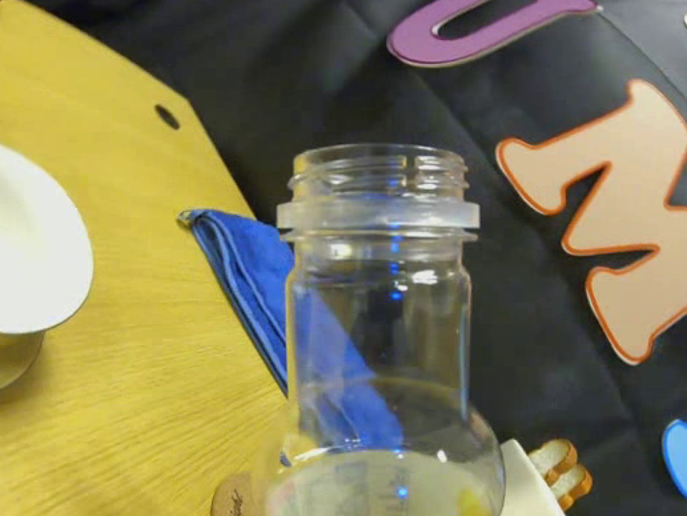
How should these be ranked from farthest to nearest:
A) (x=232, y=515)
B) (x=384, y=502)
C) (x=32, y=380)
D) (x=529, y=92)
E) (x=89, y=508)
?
(x=529, y=92)
(x=232, y=515)
(x=32, y=380)
(x=89, y=508)
(x=384, y=502)

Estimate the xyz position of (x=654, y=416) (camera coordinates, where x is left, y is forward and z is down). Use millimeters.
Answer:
(-436, 441, 229)

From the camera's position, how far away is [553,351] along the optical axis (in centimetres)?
50.0

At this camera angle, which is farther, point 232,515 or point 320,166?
point 232,515

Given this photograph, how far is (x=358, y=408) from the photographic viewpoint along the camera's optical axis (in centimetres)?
7.5

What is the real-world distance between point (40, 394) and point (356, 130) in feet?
1.86

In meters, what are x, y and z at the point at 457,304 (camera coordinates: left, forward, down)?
(-0.022, 0.081, 0.010)

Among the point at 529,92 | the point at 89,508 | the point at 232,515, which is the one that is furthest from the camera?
the point at 529,92

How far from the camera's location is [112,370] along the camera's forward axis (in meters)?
0.23

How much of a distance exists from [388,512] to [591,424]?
0.55 meters

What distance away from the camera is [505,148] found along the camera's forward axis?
557 millimetres

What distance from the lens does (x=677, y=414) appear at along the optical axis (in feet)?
1.41

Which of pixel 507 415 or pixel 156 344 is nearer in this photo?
pixel 156 344

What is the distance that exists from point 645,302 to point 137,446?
0.60 metres

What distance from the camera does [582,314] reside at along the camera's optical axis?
0.50 metres

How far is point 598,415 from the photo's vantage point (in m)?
0.47

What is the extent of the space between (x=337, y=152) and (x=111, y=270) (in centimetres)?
27.7

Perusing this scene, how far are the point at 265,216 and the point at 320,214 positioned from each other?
592 mm

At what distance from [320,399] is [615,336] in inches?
21.58

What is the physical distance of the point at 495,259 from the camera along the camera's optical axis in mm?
539

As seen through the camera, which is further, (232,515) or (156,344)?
(156,344)

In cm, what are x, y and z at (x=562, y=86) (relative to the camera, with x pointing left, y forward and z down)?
(-31.6, 54.8, -32.1)

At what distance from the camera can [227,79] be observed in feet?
2.34
